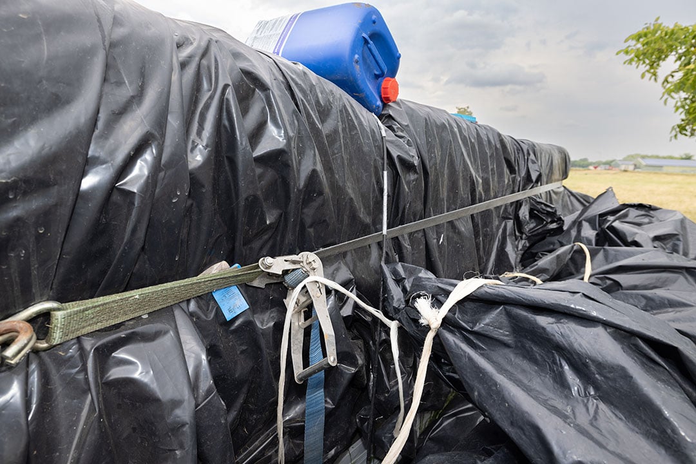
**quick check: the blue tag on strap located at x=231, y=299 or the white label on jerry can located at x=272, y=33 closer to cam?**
The blue tag on strap

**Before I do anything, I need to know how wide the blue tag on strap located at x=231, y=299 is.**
5.3 centimetres

